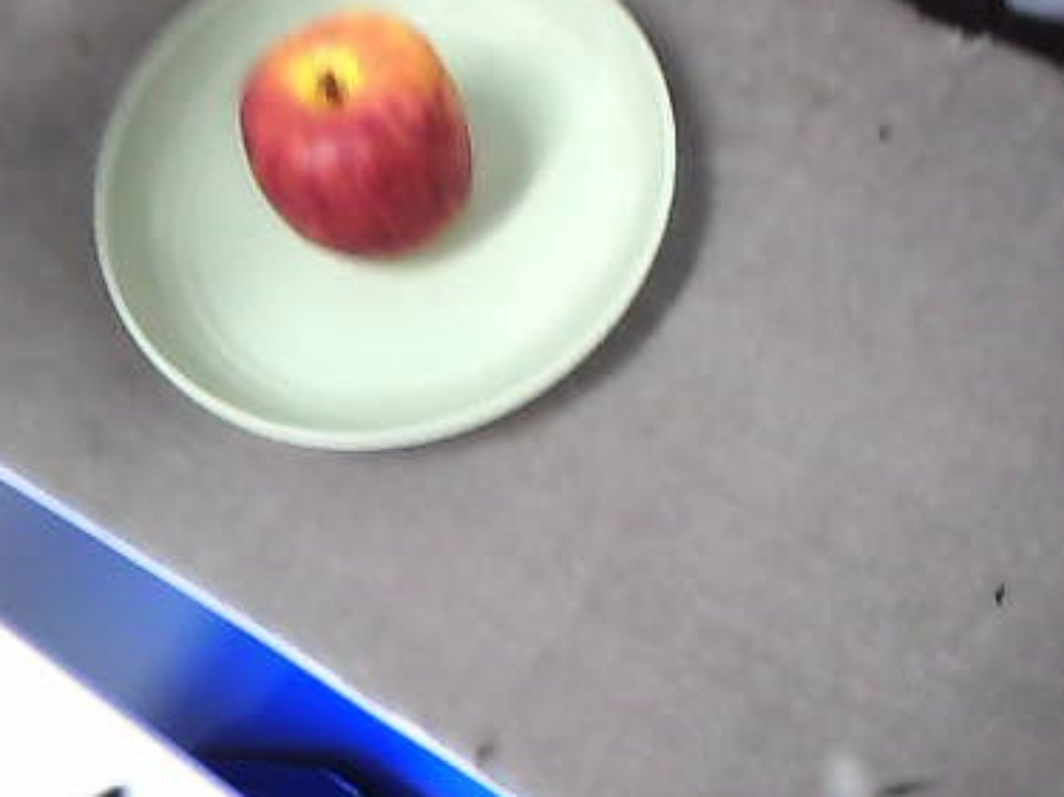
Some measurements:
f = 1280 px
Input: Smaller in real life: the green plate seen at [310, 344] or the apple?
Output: the apple
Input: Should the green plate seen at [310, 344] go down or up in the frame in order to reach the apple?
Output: up
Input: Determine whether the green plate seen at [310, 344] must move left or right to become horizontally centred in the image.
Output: right
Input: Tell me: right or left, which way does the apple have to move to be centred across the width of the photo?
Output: right
